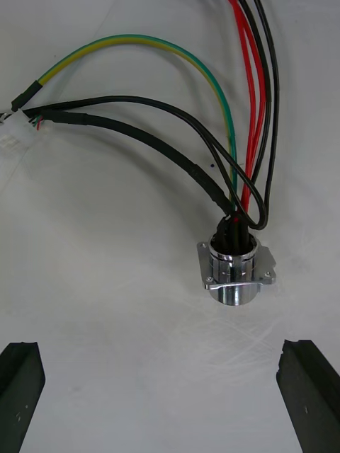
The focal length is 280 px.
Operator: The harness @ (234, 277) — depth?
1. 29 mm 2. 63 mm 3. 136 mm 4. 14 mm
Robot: 3
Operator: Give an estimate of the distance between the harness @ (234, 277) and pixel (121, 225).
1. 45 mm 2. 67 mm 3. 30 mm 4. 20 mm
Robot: 2
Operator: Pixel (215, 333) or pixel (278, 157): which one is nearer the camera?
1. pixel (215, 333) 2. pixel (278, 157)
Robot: 2
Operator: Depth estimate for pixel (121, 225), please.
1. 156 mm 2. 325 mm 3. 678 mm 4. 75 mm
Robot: 1
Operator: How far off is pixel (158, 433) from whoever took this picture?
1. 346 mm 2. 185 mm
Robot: 2
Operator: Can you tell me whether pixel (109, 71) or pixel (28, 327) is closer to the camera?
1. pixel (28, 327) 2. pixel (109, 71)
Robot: 2
